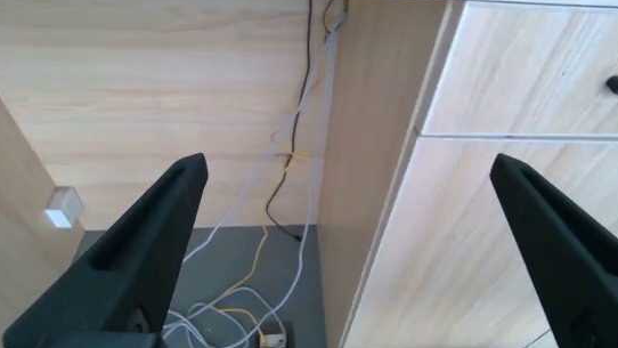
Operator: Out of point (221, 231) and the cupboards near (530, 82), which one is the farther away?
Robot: Point (221, 231).
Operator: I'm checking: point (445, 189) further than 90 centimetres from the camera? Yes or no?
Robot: No.
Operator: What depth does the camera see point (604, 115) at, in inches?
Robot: 14.1 inches.
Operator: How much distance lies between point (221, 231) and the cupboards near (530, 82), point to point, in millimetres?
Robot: 999 millimetres.
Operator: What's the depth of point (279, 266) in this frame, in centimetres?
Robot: 109.8 centimetres.
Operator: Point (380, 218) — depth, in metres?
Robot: 0.482 metres.
